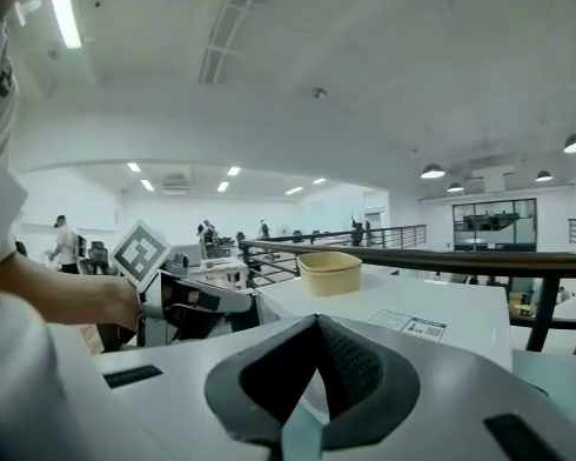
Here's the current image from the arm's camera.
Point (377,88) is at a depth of 2184 millimeters.
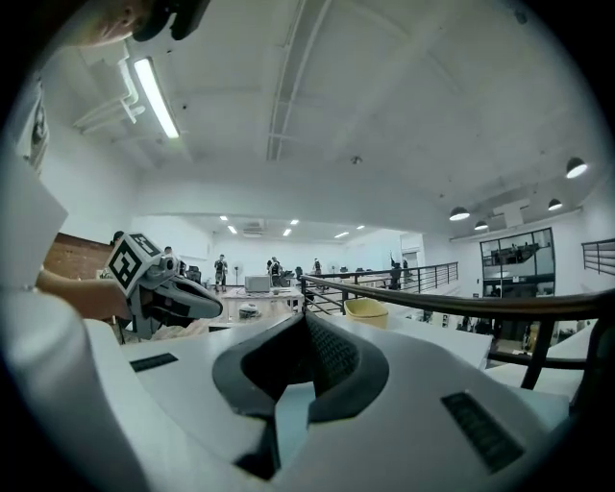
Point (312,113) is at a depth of 1867 millimeters.
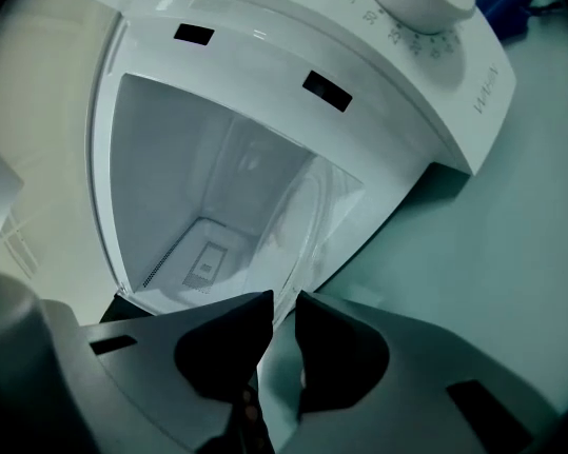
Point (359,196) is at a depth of 95 millimeters.
